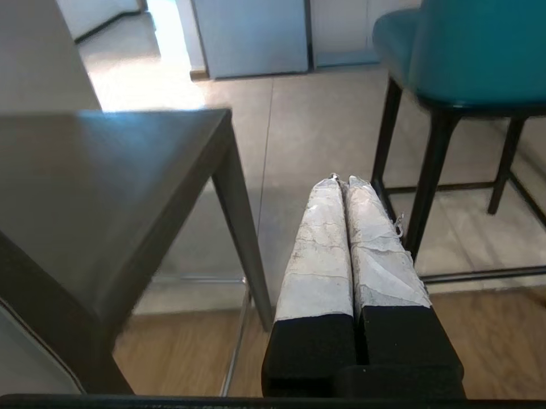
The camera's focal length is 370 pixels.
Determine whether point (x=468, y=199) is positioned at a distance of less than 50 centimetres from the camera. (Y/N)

N

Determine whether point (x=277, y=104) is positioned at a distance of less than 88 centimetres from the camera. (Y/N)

N

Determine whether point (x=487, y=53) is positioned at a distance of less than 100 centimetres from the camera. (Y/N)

Y

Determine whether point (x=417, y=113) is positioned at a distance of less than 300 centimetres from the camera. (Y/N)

Y

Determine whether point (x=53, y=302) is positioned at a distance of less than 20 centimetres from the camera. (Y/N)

N

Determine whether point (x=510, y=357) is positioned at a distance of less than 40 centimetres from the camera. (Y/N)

N

